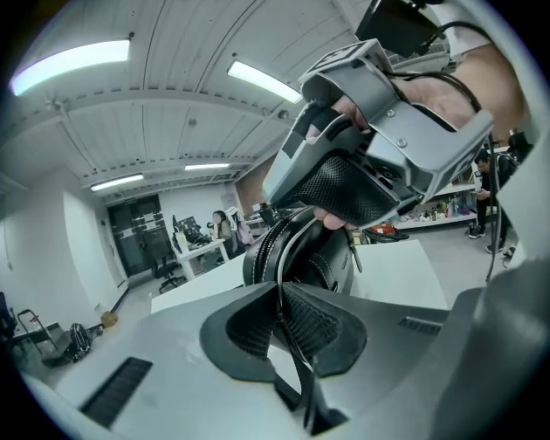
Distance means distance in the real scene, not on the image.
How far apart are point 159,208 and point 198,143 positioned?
2210 mm

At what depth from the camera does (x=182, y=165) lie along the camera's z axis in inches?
99.02

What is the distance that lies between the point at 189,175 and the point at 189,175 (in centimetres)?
2.5

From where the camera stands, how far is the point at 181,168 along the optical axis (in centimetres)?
286.3

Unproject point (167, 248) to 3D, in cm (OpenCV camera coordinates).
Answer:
(-295.4, 77.5, 299.2)

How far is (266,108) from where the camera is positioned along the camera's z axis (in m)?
1.908

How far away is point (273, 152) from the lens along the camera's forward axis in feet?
10.707

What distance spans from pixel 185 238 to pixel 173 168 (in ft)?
7.160

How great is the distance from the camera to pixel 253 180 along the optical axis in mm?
4071

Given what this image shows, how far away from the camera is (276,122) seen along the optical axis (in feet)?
7.179

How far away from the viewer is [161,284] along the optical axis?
202.2 centimetres

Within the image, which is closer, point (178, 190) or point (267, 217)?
point (267, 217)

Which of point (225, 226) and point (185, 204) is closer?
point (225, 226)

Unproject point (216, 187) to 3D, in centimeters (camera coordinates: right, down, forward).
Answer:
(-197.4, -111.5, 420.7)

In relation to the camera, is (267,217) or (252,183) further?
(252,183)

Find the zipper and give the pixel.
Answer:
(264, 251)

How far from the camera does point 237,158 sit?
348.5cm

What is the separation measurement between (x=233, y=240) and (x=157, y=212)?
9.384 feet
